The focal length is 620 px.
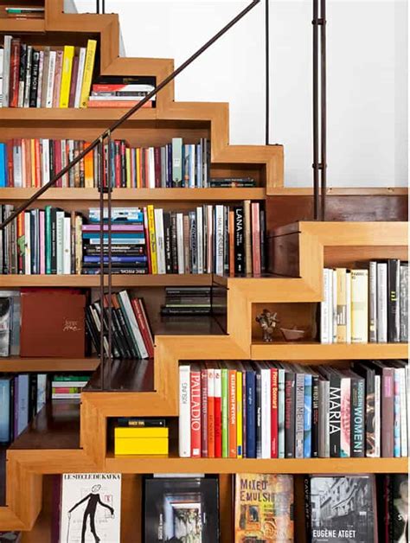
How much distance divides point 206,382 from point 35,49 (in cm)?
180

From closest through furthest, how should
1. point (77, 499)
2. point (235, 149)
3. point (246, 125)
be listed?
point (77, 499) → point (235, 149) → point (246, 125)

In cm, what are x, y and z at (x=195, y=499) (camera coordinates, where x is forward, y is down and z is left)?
(205, 76, 3)

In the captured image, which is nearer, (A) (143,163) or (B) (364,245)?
(B) (364,245)

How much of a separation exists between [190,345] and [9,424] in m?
1.23

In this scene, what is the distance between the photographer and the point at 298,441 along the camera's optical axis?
77.3 inches

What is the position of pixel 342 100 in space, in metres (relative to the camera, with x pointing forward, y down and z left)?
(3.18, -0.88, -0.71)

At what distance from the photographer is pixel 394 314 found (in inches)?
78.3

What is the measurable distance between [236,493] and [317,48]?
1502mm

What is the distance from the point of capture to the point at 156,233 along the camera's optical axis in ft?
9.07

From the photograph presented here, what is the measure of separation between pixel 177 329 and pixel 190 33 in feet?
5.81

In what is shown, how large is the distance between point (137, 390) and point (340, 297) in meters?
0.71

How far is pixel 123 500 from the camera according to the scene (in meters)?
2.18

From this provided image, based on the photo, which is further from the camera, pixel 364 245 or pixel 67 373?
pixel 67 373

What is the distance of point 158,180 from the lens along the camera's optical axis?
280cm

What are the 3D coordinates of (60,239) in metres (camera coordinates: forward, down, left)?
(2.76, -0.14, 0.65)

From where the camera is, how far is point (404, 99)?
124 inches

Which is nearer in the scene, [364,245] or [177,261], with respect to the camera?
[364,245]

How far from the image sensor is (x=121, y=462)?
6.41 ft

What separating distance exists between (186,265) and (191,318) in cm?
29

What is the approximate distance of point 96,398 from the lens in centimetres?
194

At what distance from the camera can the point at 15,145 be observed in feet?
9.16

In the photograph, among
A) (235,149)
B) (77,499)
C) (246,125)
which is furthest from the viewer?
(246,125)
